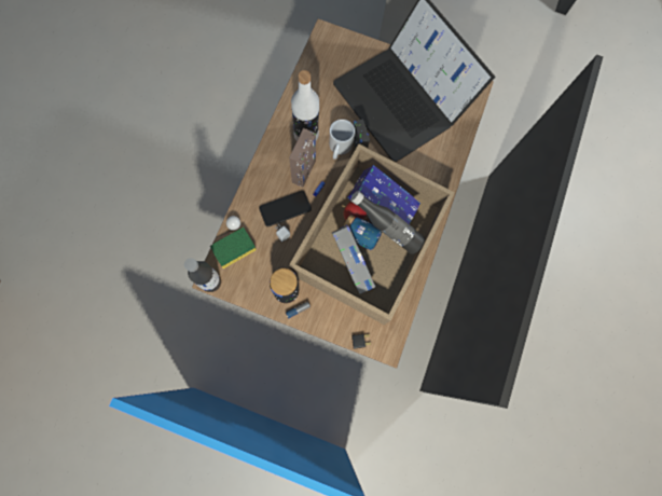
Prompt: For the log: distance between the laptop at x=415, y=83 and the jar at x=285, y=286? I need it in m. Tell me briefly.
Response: It comes to 0.80m.

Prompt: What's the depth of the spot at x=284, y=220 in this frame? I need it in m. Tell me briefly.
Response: About 1.40m from the camera.

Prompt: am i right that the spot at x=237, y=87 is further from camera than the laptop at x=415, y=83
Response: Yes

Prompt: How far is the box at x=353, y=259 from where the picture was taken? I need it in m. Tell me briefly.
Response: Roughly 1.27m from the viewpoint.

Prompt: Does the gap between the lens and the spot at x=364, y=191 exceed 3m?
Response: No

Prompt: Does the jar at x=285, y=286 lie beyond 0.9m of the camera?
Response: Yes

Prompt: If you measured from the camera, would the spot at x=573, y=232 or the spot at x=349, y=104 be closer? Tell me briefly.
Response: That would be the spot at x=349, y=104.

